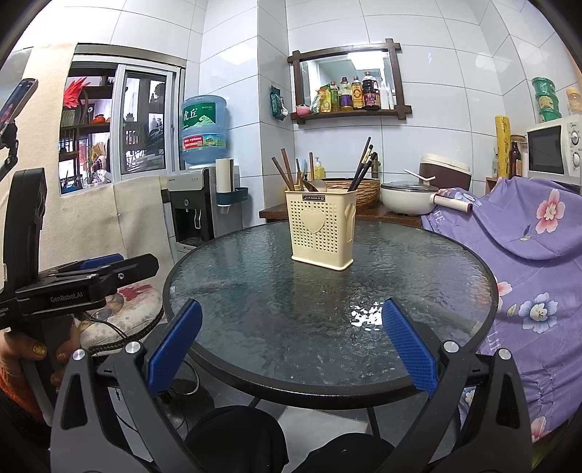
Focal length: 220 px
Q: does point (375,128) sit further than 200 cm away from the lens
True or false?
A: False.
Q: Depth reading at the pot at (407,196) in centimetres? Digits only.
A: 83.1
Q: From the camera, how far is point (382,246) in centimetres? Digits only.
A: 56.1
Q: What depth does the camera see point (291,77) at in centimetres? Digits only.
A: 130.2
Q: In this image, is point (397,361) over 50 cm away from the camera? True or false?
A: False.
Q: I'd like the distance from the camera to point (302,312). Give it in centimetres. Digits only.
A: 32.1
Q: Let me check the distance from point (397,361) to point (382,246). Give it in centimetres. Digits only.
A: 39.4
